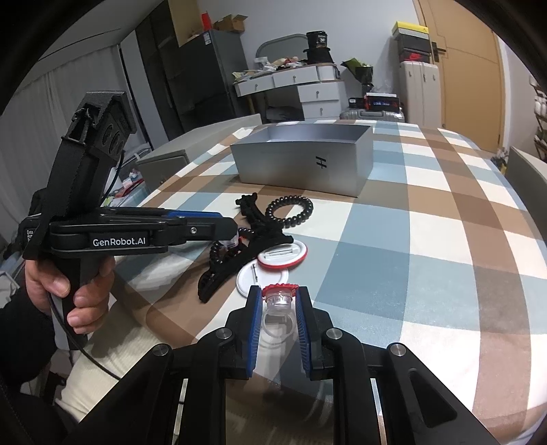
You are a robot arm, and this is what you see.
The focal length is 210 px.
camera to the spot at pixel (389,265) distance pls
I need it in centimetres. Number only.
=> 14.8
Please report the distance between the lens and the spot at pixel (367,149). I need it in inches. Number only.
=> 9.0
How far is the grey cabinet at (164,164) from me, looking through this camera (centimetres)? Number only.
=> 56.7
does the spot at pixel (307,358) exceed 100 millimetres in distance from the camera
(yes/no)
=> No.
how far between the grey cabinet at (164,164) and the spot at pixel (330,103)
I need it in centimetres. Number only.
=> 143.0
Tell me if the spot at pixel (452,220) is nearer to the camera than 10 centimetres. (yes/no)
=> No.
